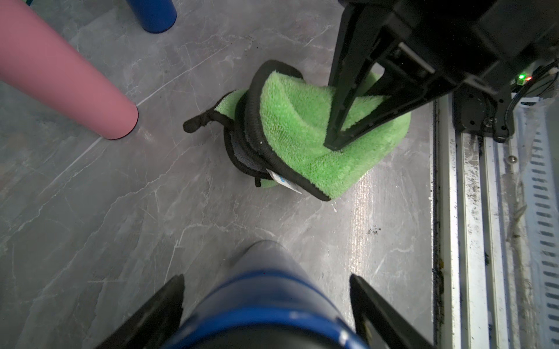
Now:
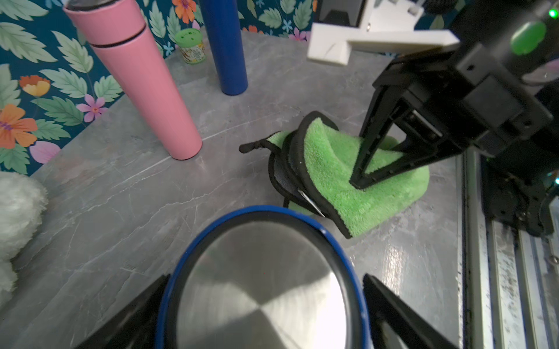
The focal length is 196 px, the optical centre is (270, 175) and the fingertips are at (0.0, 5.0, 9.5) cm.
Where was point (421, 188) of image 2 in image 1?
[403, 131]
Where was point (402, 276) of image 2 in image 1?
[382, 209]
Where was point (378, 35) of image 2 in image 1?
out of view
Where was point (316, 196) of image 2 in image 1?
[287, 173]
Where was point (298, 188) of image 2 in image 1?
[265, 167]
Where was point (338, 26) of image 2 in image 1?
out of view
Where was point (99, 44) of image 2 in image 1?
out of view
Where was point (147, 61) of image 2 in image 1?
out of view
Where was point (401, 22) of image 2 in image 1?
out of view
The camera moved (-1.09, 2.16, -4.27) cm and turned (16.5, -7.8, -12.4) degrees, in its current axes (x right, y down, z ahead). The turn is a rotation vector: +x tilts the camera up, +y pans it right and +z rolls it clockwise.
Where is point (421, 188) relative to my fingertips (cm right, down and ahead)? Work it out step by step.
Match in image 1: (403, 131)
Lens distortion: small
Corrected for the turn = (403, 131) rotated by (-16.5, 7.8, 12.4) degrees = (447, 222)
Shift in y = 222 - 188 = 34 px
Pixels from centre = 222 - 175 = 47 px
Depth = (focal length * move down - pixels from centre * move ahead) / shift = (196 * 2.16 - 47 * (-4.27)) / 34 = (423.36 - (-200.69)) / 34 = 624.05 / 34 = 18.4 cm
Right of the camera = (x - centre x) * depth / focal length = (421 - 270) * 18.4 / 196 = 14.2 cm
Down from the camera = (y - centre y) * depth / focal length = (188 - 175) * 18.4 / 196 = 1.2 cm
From the fingertips = (right, down, depth) - fingertips = (14.2, 1.2, 18.4) - (0.0, 5.0, 9.5) = (14.2, -3.8, 8.9) cm
Between the fingers? no
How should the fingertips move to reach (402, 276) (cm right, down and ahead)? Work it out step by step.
Match in image 1: (382, 209)
Lens distortion: small, but non-square pixels can throw off triangulation
Estimated depth: about 25.1 cm
Right of the camera: about 17.1 cm
Down from the camera: about 12.2 cm
From the fingertips = (right, down, depth) - fingertips = (17.1, 12.2, 25.1) - (0.0, 5.0, 9.5) = (17.1, 7.2, 15.6) cm
Between the fingers? no
